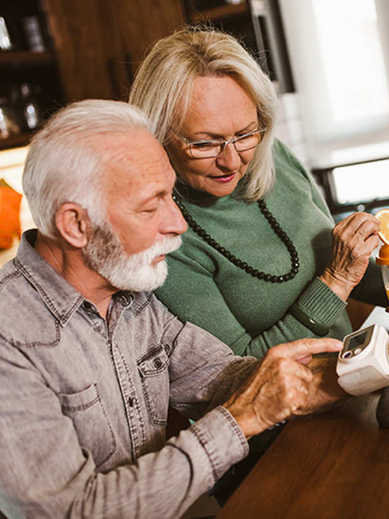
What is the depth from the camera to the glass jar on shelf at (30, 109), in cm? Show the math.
Opposite edges: (24, 83), (35, 129)
Real span across the view ~ 24.6 cm
Apparent span = sqrt((35 - 24)**2 + (129 - 83)**2) = 47 px
Focal length ~ 660 px
Distance from the camera = focal length * real span / apparent span = 660 * 24.6 / 47 = 345.4 cm
